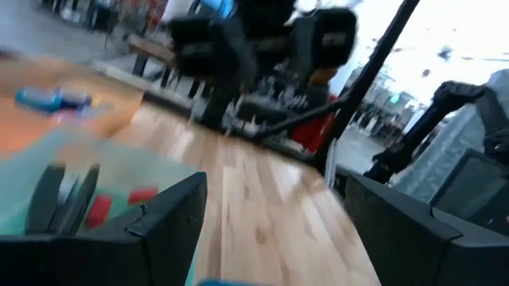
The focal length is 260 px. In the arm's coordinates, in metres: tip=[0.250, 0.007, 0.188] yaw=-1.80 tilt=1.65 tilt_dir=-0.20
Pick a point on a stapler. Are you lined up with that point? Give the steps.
Stapler: pixel (67, 199)
Where the gripper would land if lowered straight down: below the picture
Offset right in the picture ≈ -0.161 m
Offset up in the picture ≈ 0.143 m
Picture right, in the arm's axes = (cos(yaw), sin(yaw)) = (cos(-1.80), sin(-1.80)) = (-0.227, -0.974)
Picture up, in the arm's axes = (-sin(yaw), cos(yaw)) = (0.974, -0.227)
Move = offset right × picture right + offset up × picture up = -0.161 × (-0.227, -0.974) + 0.143 × (0.974, -0.227) = (0.176, 0.124) m
New position = tip + move = (0.250, 0.007) + (0.176, 0.124) = (0.426, 0.131) m
Length of the move = √(0.176² + 0.124²) = 0.215 m
Lined up (within 0.02 m)? 0.215 ≥ 0.02, so no
